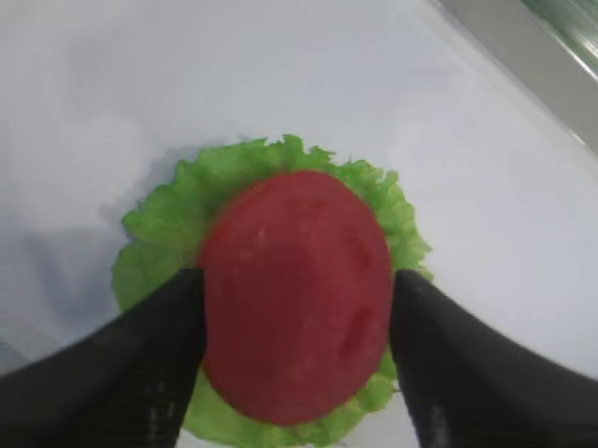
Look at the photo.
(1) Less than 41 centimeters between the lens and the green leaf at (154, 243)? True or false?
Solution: True
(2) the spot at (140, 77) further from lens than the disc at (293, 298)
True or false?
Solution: True
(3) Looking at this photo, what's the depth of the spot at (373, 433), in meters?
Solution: 0.20
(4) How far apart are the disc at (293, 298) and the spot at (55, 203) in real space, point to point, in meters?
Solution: 0.11
